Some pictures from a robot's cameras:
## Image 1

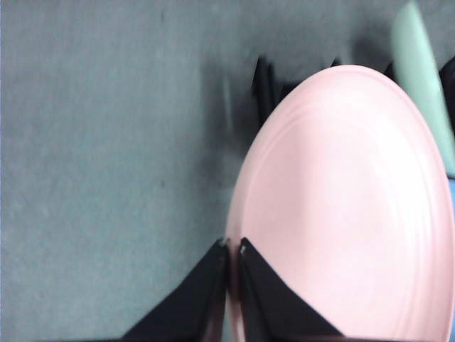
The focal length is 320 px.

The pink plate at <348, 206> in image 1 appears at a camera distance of 192 millimetres.
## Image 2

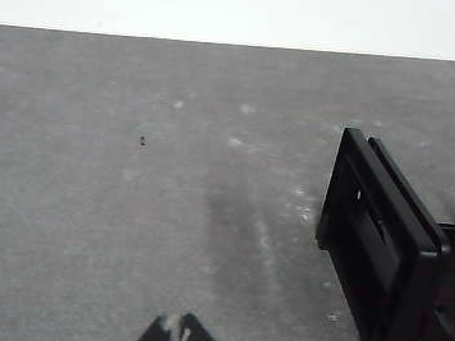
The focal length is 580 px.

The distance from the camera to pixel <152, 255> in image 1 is 388 millimetres.
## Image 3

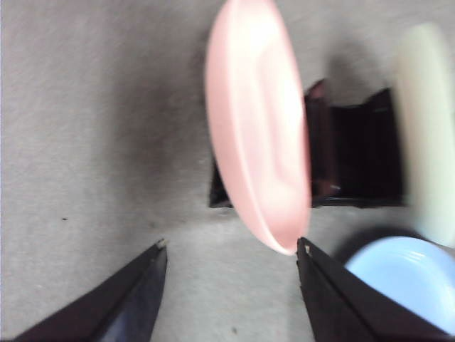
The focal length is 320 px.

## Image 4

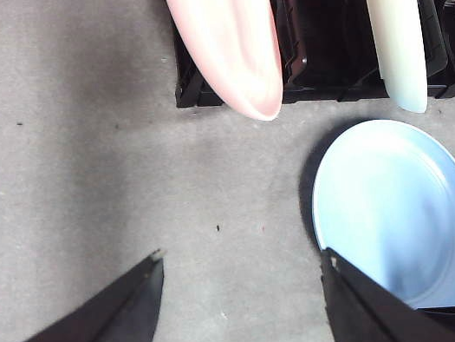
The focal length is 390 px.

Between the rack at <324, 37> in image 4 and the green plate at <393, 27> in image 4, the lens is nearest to the green plate.
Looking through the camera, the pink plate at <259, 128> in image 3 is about 291 millimetres away.
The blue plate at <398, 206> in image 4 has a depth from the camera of 410 millimetres.
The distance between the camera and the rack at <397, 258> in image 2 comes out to 265 millimetres.
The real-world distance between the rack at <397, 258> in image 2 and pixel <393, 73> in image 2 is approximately 463 millimetres.
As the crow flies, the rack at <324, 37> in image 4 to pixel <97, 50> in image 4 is 227 millimetres.
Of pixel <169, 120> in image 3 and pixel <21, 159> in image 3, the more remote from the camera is pixel <169, 120> in image 3.
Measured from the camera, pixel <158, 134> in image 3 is 317 millimetres away.
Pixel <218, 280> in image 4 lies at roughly 342 millimetres from the camera.
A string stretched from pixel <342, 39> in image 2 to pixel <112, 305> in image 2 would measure 525 millimetres.
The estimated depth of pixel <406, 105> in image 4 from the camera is 335 millimetres.
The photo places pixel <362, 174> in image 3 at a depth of 365 millimetres.
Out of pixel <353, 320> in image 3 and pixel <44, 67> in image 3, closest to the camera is pixel <353, 320> in image 3.
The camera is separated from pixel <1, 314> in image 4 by 292 millimetres.
